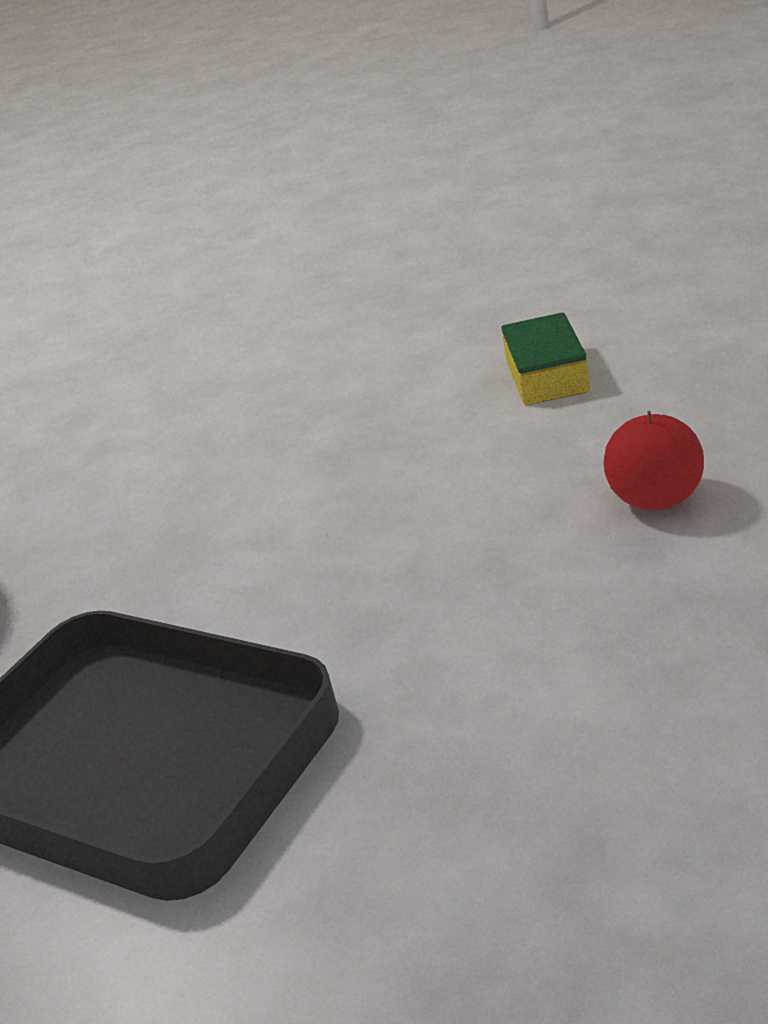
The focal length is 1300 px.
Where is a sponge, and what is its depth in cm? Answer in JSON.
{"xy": [545, 358], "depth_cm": 116.3}
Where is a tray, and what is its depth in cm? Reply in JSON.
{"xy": [153, 748], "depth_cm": 88.0}
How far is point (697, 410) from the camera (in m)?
1.116
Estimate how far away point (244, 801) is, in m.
0.784
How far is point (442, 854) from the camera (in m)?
0.759
